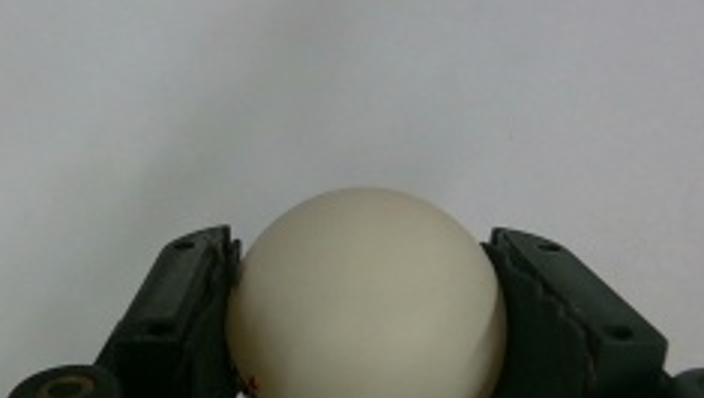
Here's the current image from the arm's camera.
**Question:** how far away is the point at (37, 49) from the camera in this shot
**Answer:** 26.4 centimetres.

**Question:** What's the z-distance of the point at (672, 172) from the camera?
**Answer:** 24.7 centimetres.

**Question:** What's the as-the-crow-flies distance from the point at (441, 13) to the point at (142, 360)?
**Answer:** 22.1 centimetres.

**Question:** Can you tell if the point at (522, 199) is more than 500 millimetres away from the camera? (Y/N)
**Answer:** N.

